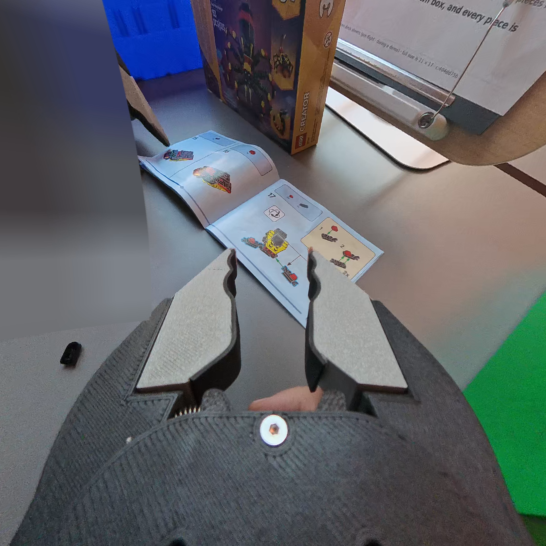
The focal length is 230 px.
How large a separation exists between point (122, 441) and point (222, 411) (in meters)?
0.022

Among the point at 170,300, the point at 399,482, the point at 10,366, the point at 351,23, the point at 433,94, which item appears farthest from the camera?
the point at 351,23

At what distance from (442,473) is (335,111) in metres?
0.390

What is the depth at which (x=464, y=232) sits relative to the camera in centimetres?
22.6

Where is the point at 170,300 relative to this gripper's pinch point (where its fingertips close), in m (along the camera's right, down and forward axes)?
(-0.041, 0.025, -0.061)

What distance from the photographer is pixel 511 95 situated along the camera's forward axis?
0.550ft

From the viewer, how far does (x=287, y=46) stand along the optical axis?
199mm

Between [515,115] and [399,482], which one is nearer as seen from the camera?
[399,482]

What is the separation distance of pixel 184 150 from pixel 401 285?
266mm

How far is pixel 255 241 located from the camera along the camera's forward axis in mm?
208

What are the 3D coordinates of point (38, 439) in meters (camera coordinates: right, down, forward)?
(-0.140, 0.100, 0.137)

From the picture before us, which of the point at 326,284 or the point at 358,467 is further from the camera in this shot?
the point at 326,284

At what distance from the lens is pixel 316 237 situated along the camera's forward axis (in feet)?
0.709

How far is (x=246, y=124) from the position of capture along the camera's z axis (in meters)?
0.306

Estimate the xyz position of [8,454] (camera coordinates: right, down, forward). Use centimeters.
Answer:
(-15.4, 10.6, 13.3)

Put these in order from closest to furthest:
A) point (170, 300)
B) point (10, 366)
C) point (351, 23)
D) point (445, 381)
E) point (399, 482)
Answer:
point (399, 482) → point (445, 381) → point (170, 300) → point (10, 366) → point (351, 23)

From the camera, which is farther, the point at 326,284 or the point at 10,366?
the point at 10,366

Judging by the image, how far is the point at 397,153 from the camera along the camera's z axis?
27.8cm

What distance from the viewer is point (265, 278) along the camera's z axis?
0.192 metres

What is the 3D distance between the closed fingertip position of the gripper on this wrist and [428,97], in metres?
0.196

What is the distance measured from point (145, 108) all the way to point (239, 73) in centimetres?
11.8

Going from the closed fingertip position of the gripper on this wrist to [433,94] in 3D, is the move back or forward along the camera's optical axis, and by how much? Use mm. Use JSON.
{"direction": "forward", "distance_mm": 42}

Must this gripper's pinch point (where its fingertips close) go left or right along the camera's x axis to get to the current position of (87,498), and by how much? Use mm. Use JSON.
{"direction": "left", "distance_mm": 32}

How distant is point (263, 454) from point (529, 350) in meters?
0.180

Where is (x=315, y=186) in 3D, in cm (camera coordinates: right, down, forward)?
(4.6, -9.5, 25.2)

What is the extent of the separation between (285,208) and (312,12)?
148 millimetres

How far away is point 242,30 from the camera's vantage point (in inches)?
8.97
